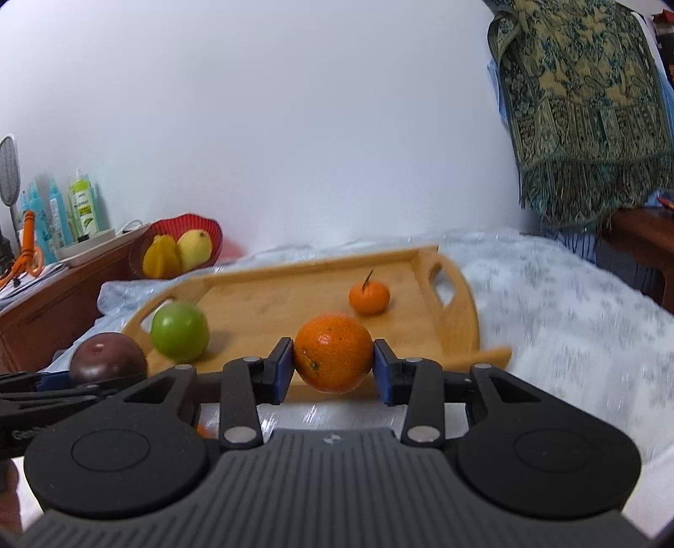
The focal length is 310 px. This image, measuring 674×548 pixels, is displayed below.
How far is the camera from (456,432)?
0.499ft

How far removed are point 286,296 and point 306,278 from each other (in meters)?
0.057

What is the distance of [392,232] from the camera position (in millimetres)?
724

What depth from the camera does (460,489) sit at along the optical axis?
40mm

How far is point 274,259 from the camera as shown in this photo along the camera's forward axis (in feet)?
1.983

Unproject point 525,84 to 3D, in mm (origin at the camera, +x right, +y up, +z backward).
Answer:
(438, 422, -528)

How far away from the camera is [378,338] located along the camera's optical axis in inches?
10.50

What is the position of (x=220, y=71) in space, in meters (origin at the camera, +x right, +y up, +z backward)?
(-0.275, 0.477, -0.611)

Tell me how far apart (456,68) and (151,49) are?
790 millimetres

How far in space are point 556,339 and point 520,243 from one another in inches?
11.79

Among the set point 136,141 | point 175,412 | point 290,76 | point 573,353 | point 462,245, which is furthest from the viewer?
point 136,141

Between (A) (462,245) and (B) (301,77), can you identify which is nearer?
(A) (462,245)

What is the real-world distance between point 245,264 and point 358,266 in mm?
274

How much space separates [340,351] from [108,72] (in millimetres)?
1026

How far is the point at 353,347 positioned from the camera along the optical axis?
12.3 cm

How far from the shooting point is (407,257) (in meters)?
0.420

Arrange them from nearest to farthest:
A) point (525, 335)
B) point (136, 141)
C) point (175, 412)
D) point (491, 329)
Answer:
1. point (175, 412)
2. point (525, 335)
3. point (491, 329)
4. point (136, 141)

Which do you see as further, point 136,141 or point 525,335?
point 136,141

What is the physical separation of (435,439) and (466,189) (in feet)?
2.355

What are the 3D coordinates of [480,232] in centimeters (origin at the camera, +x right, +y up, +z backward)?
(29.6, 7.4, -58.3)

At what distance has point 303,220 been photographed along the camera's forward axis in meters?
0.730

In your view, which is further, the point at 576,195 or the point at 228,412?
the point at 576,195

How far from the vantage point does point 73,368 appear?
14.3cm
